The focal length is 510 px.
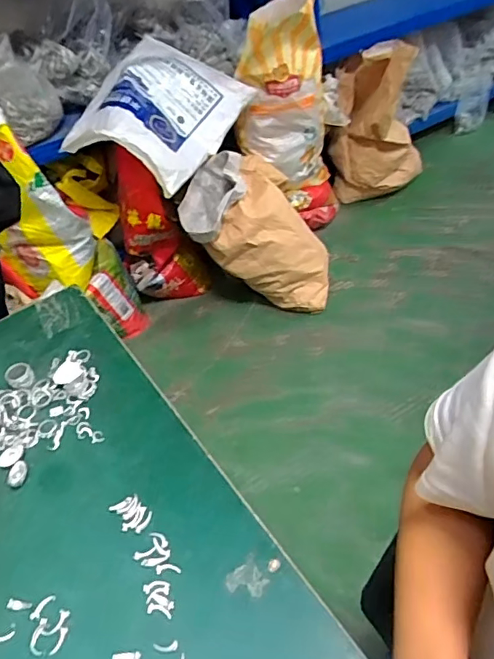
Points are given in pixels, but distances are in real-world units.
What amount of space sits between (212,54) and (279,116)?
1.040 feet

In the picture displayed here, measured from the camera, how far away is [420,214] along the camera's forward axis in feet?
6.641

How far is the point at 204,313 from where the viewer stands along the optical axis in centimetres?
174.2

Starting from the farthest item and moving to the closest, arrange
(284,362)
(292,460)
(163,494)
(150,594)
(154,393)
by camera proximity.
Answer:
(284,362), (292,460), (154,393), (163,494), (150,594)

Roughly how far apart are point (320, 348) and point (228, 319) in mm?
331

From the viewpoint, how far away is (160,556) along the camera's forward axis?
0.431 m

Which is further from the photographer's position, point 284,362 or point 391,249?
point 391,249

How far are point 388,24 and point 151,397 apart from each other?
1984 millimetres

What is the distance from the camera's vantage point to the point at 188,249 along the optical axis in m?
1.661

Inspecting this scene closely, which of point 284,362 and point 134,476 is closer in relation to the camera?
point 134,476

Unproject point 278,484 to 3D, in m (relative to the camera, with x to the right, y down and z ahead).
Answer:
(0.077, 0.380, 1.241)

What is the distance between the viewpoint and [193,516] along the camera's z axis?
45.4 cm

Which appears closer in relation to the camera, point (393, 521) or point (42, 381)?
point (42, 381)

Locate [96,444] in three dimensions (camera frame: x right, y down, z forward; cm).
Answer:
(-15.5, 11.8, 52.0)

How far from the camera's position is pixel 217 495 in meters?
0.463

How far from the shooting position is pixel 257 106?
175.3 cm

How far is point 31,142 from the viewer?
60.97 inches

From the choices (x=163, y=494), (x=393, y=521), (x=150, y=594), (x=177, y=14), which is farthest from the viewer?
(x=177, y=14)

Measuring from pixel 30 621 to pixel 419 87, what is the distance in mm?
2447

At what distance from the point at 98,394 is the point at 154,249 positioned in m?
1.141

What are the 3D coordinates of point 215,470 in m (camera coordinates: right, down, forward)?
(-0.030, 0.134, 0.483)

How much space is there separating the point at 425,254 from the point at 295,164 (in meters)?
0.586

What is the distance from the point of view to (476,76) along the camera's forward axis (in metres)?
2.440
